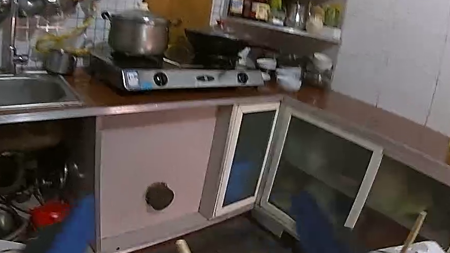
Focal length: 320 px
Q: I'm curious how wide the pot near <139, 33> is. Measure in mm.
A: About 234 mm.
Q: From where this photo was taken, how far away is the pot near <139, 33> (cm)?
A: About 115.2 cm.
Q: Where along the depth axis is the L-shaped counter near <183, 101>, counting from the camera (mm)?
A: About 1124 mm.
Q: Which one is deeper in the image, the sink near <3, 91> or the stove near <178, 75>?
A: The stove.
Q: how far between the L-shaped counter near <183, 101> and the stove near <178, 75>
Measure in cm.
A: About 11.0 cm.
